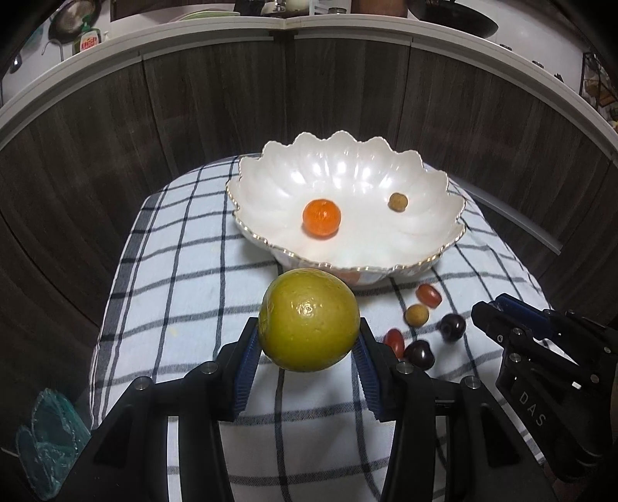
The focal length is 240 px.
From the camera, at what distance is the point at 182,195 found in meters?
0.348

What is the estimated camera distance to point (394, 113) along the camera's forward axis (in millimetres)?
500

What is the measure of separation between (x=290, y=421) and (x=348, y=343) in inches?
4.51

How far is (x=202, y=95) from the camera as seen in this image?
427 millimetres

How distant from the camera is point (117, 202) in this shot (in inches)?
15.38

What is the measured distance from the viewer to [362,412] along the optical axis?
0.521 ft

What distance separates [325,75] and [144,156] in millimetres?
526

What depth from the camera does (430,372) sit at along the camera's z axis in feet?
0.581

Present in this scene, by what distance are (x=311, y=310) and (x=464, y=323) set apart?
0.610 feet

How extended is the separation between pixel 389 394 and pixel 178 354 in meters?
0.195

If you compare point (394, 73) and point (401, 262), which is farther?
point (394, 73)

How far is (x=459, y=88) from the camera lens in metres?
0.346

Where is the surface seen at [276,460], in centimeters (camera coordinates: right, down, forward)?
(-2.2, 15.0, 13.2)

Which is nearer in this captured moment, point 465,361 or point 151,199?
point 465,361

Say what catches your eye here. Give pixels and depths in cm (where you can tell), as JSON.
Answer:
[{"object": "large yellow-green citrus", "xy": [309, 321], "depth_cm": 8.6}, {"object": "white scalloped bowl", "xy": [348, 267]}]

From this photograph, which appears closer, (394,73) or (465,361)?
(465,361)

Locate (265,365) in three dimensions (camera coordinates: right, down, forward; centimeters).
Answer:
(-3.4, 8.8, 18.7)

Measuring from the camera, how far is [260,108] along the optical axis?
1.959ft
